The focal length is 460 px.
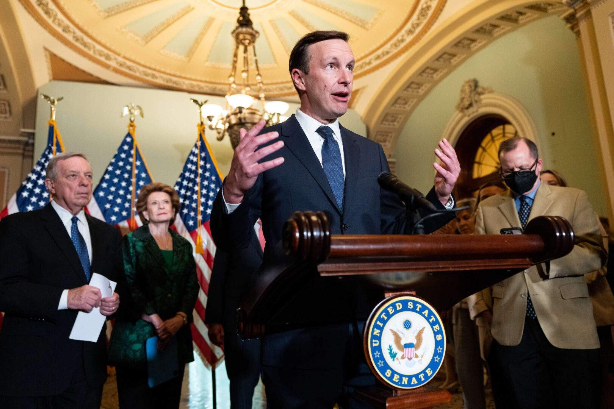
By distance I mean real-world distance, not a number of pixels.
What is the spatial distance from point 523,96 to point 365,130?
2.80 meters

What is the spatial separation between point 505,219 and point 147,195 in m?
2.05

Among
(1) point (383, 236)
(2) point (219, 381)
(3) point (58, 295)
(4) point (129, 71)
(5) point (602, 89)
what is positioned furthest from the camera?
(4) point (129, 71)

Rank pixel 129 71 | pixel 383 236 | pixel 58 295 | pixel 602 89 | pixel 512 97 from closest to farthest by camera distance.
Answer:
pixel 383 236 < pixel 58 295 < pixel 602 89 < pixel 512 97 < pixel 129 71

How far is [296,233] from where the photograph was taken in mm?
682

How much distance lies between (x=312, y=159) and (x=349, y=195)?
0.42 ft

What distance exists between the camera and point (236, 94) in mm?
4867

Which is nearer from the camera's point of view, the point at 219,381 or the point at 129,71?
the point at 219,381

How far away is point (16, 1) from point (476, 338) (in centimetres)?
612

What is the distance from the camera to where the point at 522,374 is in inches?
76.3

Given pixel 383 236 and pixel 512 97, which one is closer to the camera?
pixel 383 236

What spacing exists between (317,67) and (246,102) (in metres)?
3.58

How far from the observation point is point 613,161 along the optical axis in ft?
12.0

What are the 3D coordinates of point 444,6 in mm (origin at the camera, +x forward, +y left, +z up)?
(5605, -1659, 2398)

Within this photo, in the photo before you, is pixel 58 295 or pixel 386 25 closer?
pixel 58 295

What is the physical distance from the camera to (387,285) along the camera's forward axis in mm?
845

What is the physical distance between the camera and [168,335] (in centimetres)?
245

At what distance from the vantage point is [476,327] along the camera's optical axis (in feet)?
9.82

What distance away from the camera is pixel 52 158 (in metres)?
2.13

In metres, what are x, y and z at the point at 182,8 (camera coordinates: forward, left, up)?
(6.14, 1.65, 2.60)

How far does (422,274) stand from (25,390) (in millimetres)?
1629

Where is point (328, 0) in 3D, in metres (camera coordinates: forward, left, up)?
(6.09, -0.28, 2.69)

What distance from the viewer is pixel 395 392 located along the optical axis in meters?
0.80
